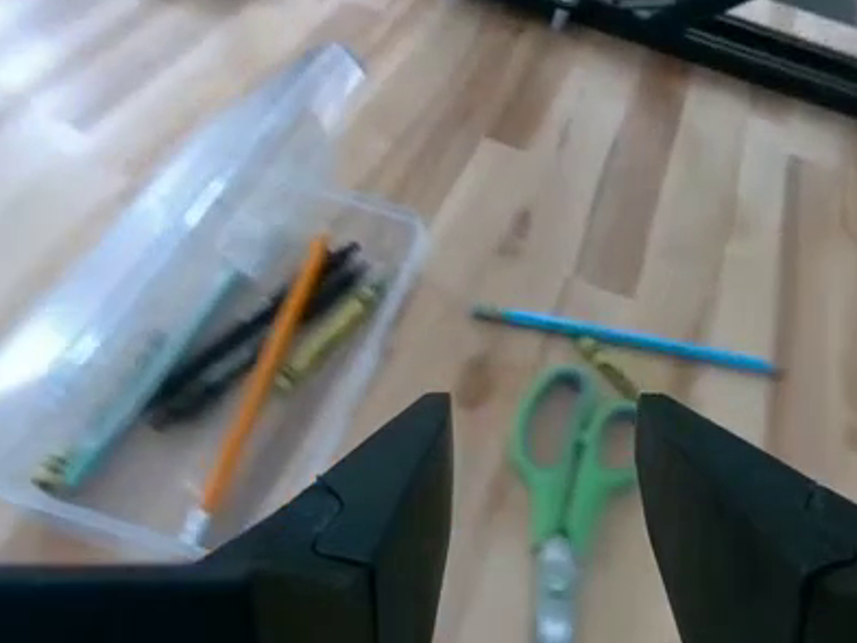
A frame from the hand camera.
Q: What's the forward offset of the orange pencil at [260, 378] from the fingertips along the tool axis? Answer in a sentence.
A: Moving straight along its axis, the tool tip reaches the level of the orange pencil at [260, 378] after 210 mm.
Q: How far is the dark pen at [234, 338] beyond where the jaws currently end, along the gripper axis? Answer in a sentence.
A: Only counting the approach direction, the dark pen at [234, 338] is forward of the fingertip plane by 231 mm.
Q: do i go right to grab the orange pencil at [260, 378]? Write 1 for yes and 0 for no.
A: 0
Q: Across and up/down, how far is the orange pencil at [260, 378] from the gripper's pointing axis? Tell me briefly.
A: Shift 120 mm left and 91 mm down.
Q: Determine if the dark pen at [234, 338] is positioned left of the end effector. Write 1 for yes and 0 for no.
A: 1
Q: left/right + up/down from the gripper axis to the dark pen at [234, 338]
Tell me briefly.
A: Move 139 mm left and 80 mm down.
